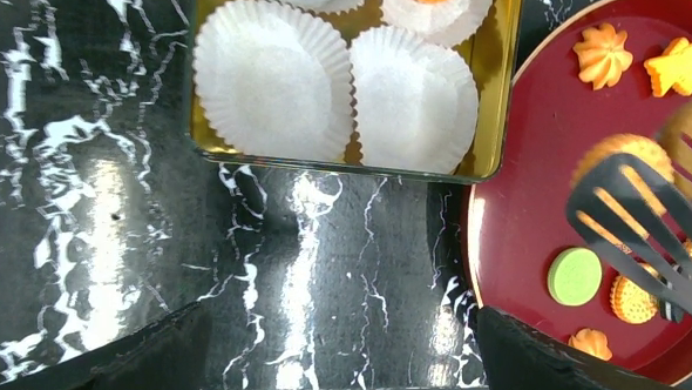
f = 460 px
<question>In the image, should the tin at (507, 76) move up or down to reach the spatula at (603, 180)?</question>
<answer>Down</answer>
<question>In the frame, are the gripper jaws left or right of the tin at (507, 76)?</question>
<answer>Left</answer>
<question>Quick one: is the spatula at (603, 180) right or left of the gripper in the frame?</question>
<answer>Right</answer>
